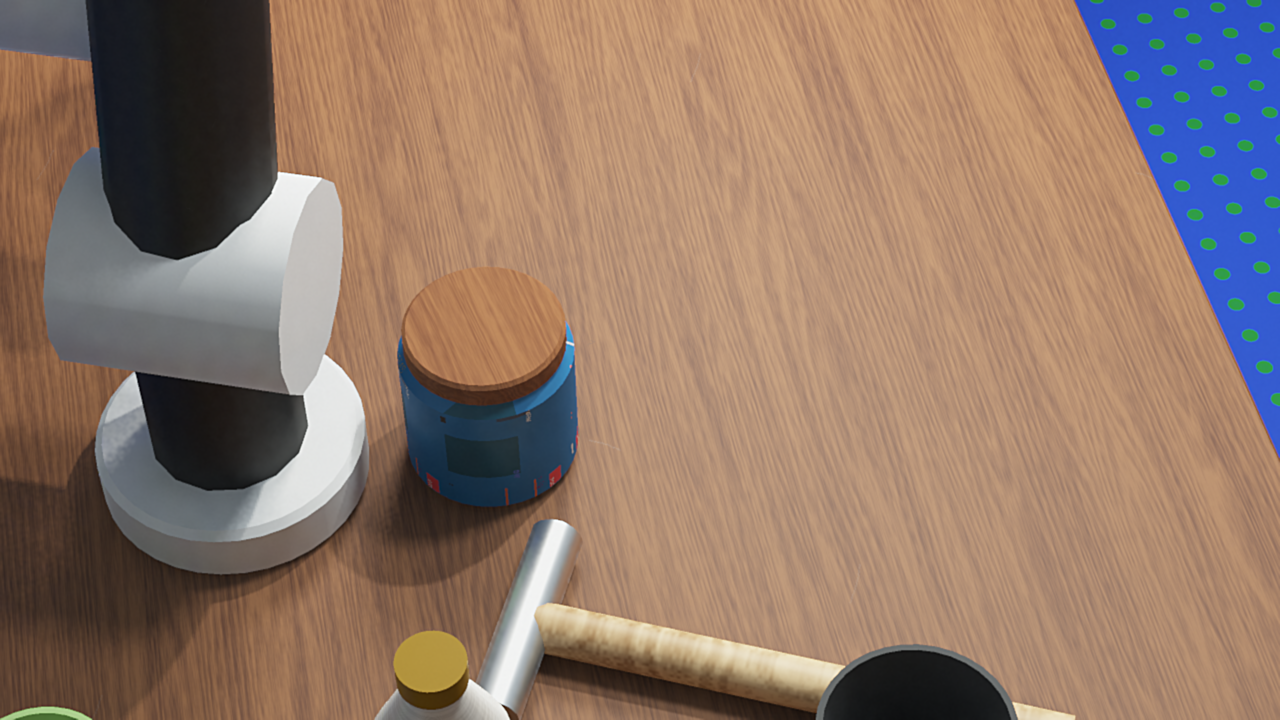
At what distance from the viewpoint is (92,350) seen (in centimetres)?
129.6

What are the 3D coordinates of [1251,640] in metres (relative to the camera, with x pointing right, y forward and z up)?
(0.301, 1.359, -0.138)

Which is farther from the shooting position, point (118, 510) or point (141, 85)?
point (118, 510)

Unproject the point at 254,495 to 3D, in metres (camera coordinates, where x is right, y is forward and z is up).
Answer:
(-0.193, 1.381, -0.068)

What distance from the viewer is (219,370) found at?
1.288m

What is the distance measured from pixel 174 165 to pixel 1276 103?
1528 mm

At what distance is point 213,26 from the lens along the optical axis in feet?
3.939

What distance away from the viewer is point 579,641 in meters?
1.338

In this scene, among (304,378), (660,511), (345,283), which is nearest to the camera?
(304,378)

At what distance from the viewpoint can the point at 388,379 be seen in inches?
58.04

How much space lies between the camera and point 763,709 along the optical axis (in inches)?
52.62

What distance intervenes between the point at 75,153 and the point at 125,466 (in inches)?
10.50

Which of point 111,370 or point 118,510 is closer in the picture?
point 118,510

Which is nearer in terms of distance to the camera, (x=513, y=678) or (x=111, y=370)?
(x=513, y=678)

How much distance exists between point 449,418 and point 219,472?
0.119 metres

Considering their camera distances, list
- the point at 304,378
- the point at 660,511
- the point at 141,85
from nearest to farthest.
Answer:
1. the point at 141,85
2. the point at 304,378
3. the point at 660,511

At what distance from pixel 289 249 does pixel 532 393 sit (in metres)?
0.162

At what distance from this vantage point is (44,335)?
4.913 feet

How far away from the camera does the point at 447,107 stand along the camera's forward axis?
1607 millimetres

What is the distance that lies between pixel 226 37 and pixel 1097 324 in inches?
20.80

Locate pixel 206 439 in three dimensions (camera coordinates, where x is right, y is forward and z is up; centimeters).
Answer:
(-21.2, 135.2, -3.9)

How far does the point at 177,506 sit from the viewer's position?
1.377 meters

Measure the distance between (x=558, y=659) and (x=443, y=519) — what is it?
106mm
